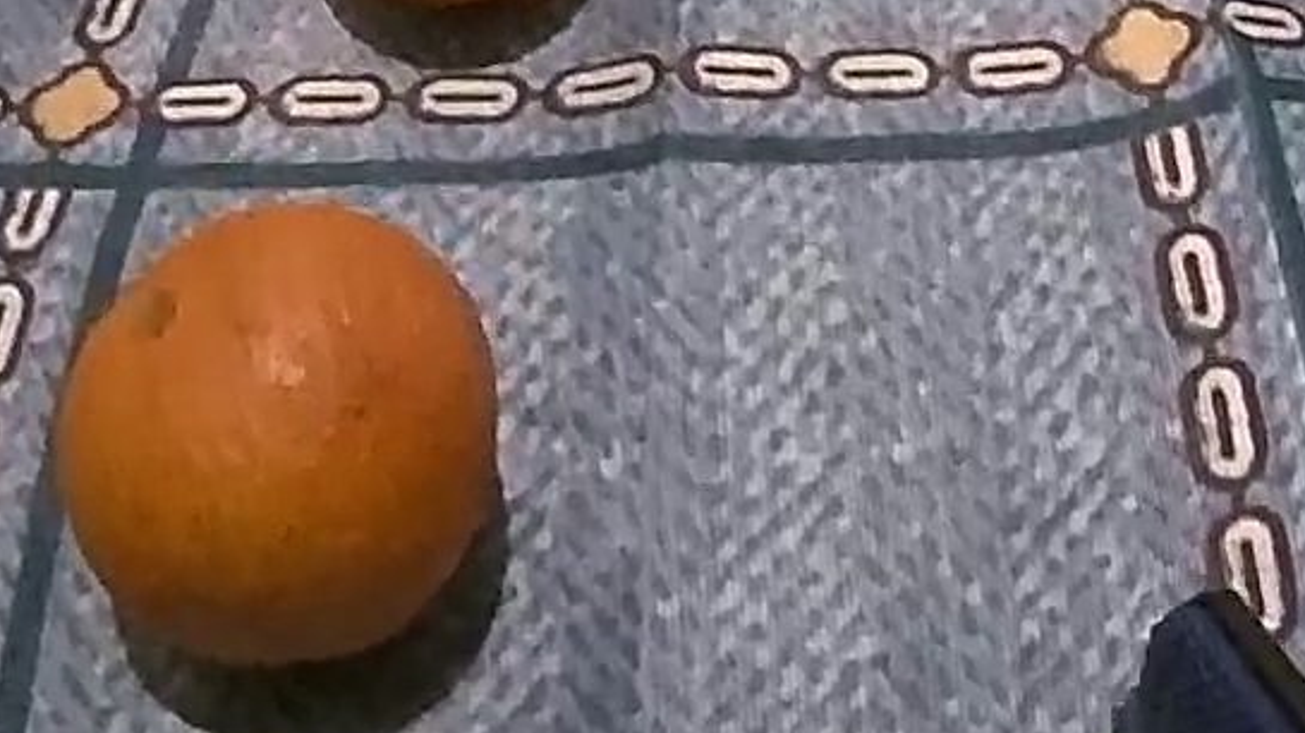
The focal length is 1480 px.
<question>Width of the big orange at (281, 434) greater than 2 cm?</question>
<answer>yes</answer>
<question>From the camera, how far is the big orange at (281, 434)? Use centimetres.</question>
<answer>Around 10.8 cm.</answer>
